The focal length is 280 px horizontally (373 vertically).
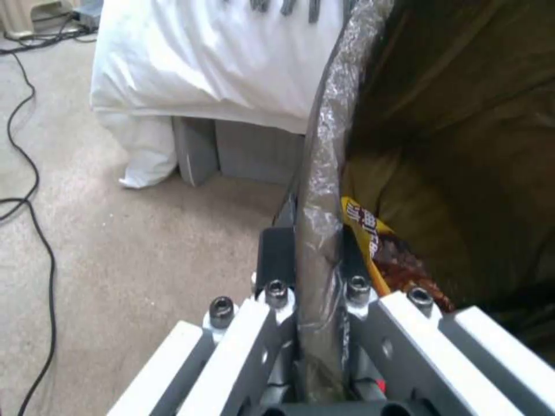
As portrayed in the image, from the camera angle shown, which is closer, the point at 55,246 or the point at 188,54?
the point at 188,54

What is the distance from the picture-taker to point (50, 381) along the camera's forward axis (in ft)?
1.65

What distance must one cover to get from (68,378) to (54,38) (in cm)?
143.2

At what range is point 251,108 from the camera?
1.978 ft

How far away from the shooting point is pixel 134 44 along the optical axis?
57.7cm

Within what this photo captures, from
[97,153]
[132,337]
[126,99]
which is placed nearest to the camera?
[132,337]

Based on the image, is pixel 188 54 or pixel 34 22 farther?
pixel 34 22

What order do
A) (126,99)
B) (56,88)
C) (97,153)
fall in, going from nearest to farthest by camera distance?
(126,99) → (97,153) → (56,88)

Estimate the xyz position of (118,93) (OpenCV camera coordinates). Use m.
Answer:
(-0.356, -0.193, 0.641)

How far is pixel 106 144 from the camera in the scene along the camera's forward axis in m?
0.92

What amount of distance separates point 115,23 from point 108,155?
1.319 feet

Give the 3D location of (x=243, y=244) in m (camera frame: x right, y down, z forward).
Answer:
(-0.083, 0.067, 0.703)

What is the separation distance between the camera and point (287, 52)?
504mm

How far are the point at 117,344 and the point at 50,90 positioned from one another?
0.96 m

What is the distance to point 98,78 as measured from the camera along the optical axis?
64.4 cm

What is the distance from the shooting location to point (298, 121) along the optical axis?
590 millimetres

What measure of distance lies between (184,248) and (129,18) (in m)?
0.38

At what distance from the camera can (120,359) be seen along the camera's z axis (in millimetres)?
527

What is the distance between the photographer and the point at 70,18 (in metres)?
1.53

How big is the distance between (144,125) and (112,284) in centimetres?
29.6

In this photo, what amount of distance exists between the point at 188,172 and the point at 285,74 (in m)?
0.39

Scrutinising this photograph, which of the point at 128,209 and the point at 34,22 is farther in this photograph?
the point at 34,22

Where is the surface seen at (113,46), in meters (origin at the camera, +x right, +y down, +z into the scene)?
(-0.341, -0.253, 0.594)
